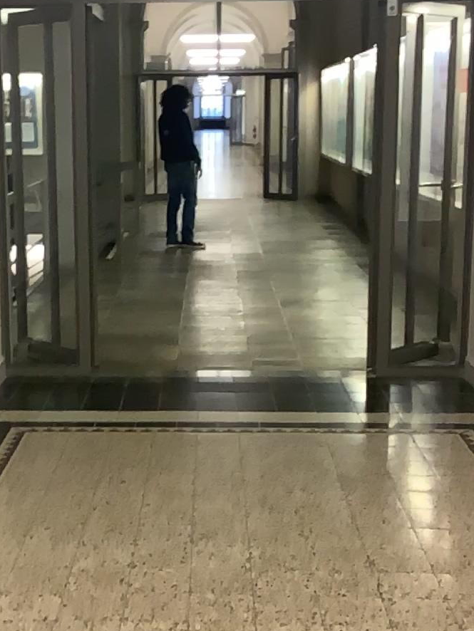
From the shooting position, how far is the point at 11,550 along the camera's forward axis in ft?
12.8

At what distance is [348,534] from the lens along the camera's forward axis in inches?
162

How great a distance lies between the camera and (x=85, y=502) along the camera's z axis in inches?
173

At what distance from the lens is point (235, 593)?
11.9 ft

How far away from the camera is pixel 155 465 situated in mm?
4871

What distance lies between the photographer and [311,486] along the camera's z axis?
4.63 meters
